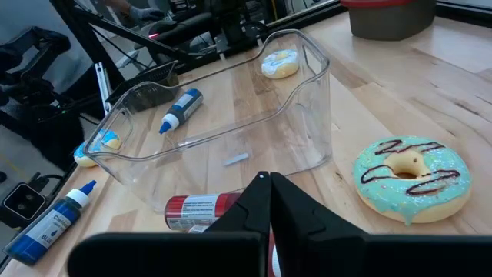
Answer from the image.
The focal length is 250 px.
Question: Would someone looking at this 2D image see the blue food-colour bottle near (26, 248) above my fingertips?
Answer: no

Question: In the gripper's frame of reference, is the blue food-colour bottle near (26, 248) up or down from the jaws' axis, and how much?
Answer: 16.7 centimeters down

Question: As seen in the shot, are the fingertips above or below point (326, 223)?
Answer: above

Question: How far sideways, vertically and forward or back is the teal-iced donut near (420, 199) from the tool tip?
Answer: 11.6 centimeters right, 4.9 centimeters down and 5.8 centimeters forward

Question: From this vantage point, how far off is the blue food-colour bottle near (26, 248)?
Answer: 29.0 centimeters

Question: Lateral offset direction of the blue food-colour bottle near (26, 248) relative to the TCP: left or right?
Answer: left

